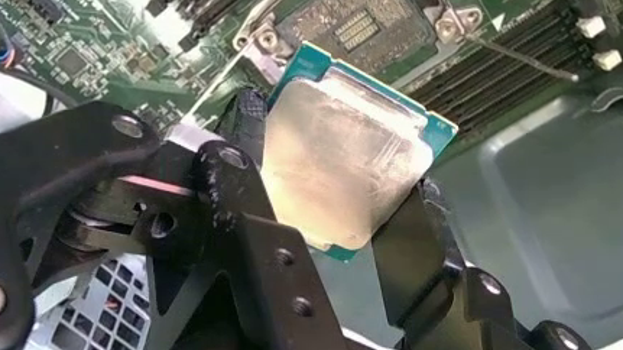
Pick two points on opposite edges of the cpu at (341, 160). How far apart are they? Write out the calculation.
Physical span ~ 4.2 cm
Edge pixels: (266, 117), (405, 197)
Span in the image = sqrt((405 - 266)**2 + (197 - 117)**2) = 160 px
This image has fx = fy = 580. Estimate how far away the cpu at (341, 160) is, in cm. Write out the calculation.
Depth = focal length * physical span / span in the image = 580 * 4.2 / 160 = 15.2 cm
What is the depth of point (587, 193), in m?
0.244
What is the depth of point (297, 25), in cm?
26.8
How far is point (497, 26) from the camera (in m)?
0.270
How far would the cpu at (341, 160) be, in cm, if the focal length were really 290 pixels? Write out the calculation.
Depth = focal length * physical span / span in the image = 290 * 4.2 / 160 = 7.6 cm
